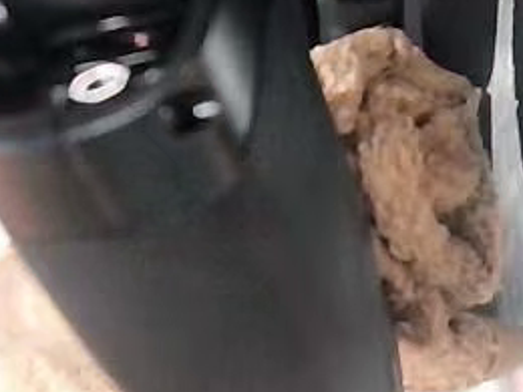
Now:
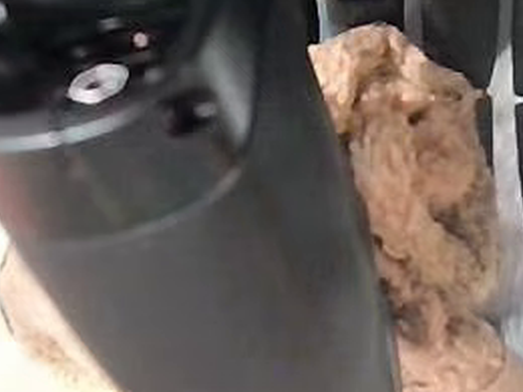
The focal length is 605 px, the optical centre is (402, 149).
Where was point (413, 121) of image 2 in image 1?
moved
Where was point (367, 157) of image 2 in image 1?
moved
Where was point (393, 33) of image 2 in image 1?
moved
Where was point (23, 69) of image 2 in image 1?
on the gripper
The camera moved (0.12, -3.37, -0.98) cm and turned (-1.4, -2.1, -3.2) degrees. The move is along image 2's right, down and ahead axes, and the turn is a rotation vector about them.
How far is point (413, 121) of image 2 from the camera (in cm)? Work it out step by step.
Match in image 1: it moved, so can't triangulate
Estimated depth ~ 10.2 cm
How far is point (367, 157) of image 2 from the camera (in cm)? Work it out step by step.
Match in image 1: it moved, so can't triangulate
Estimated depth ~ 9.7 cm
